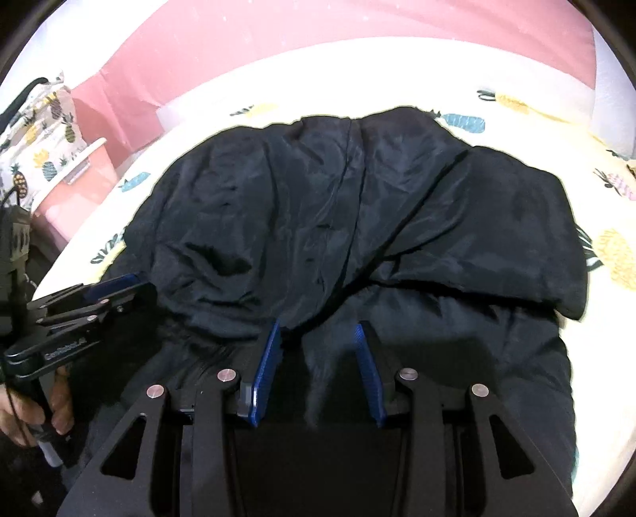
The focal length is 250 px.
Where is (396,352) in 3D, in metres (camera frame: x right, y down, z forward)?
(0.042, 0.044, 0.118)

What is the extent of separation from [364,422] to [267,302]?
7.9 cm

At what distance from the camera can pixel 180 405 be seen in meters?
0.06

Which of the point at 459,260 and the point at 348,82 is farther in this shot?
the point at 348,82

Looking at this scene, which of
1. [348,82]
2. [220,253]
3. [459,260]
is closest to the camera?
[459,260]

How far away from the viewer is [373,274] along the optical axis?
142mm

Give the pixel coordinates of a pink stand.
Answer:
[84,171]

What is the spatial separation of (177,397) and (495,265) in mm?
168

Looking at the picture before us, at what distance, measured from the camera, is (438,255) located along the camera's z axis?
13.3cm

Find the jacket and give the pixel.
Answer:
(358, 206)

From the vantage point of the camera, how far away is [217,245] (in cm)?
15.0

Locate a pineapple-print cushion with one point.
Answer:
[40, 131]

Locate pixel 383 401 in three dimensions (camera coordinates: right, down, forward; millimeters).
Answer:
(21, 41, 65)

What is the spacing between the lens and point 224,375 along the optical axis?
0.237ft

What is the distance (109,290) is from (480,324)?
0.28 metres

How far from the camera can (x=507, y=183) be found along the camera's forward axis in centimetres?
13.1

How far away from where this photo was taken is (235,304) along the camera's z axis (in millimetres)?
132

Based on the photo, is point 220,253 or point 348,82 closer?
point 220,253

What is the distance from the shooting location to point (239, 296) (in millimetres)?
132

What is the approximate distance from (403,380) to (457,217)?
0.364ft
